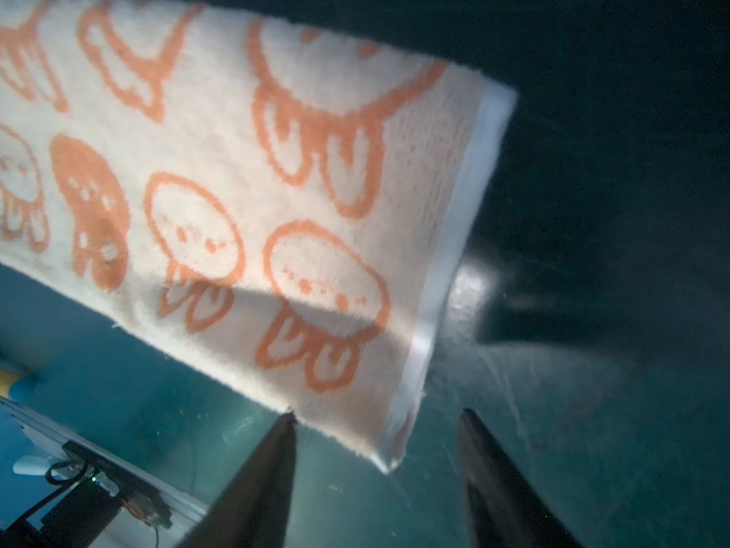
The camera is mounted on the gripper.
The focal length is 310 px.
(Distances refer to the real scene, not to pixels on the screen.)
- How far is point <694, 69> located from point <374, 330>?
- The distance is about 3.9 in.
- Point <696, 117> — depth?
- About 2.5 in from the camera.
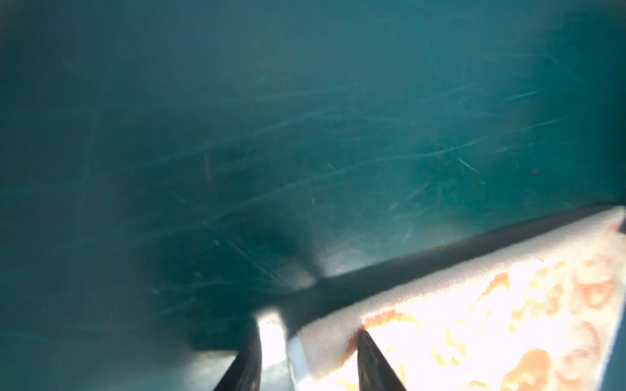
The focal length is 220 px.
- How far is point <415, 156> located from point <176, 181>?
- The distance is about 4.0 in.
- Point <194, 149> — depth?
- About 3.0 in from the camera.
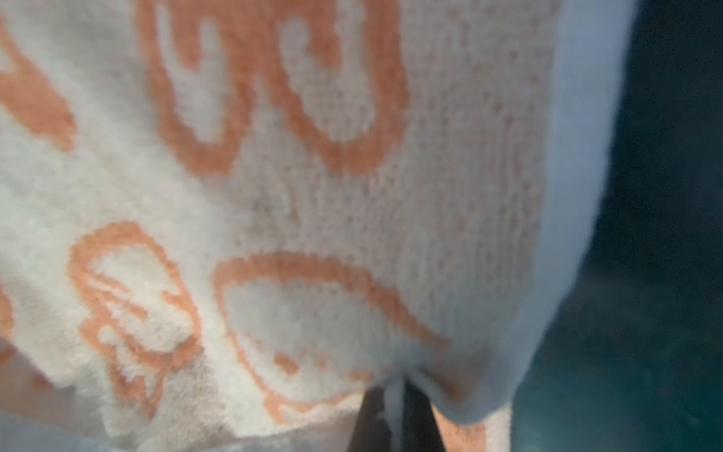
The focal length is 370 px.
- How far is point <189, 365> located from point <570, 441>?
- The distance is about 4.1 in.
- Point <570, 441> — depth?
- About 3.9 in from the camera.
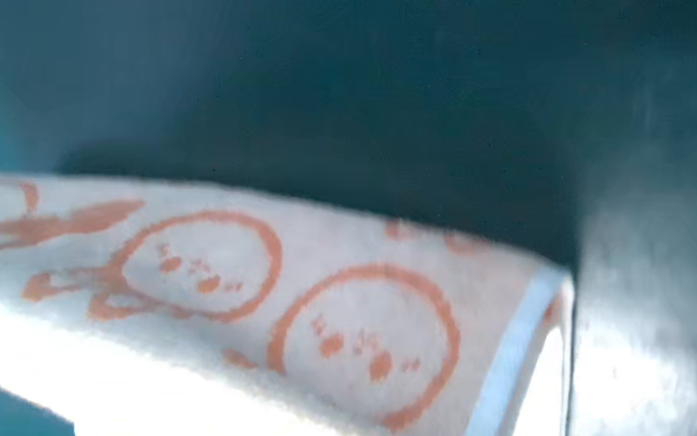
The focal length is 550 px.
- How far is point <484, 93> located from point <325, 285>?
- The distance is about 2.7 in.
- Point <21, 326> — depth?
- About 5.8 in from the camera.
